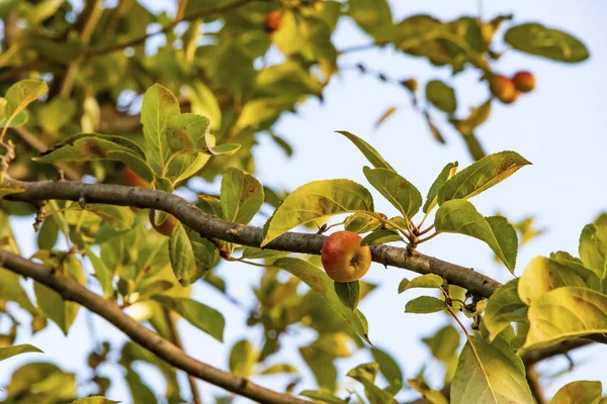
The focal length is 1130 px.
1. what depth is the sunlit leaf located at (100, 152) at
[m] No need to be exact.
0.77
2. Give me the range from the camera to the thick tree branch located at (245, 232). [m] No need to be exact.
0.67
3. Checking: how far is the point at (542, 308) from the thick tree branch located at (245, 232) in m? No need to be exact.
0.19
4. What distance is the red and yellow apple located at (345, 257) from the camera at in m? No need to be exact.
0.64
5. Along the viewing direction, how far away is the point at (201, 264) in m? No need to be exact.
0.77
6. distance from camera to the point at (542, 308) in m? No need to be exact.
0.57
